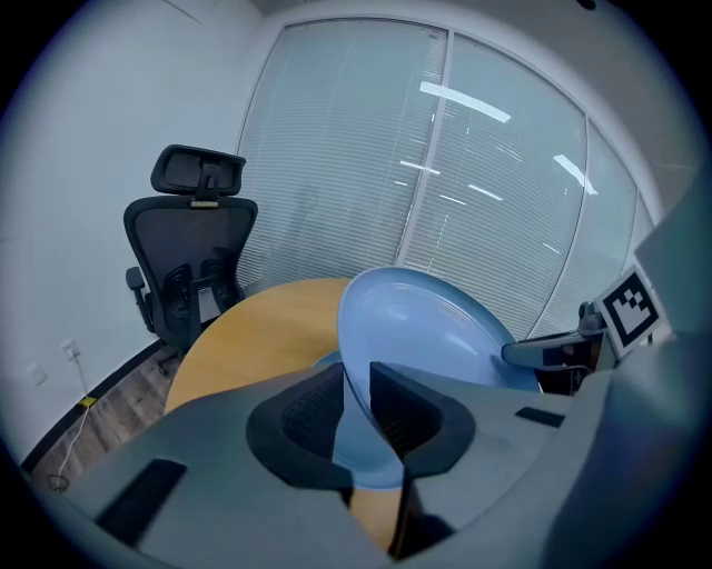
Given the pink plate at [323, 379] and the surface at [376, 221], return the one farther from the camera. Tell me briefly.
I can't find the pink plate in this picture.
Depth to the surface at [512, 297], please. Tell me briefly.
The surface at [512, 297] lies at roughly 0.849 m from the camera.
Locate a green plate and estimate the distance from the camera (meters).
No green plate in view, so I can't say.
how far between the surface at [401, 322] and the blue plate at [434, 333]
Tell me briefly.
Straight-line distance, the surface at [401, 322] to the blue plate at [434, 333]: 0.044 m.
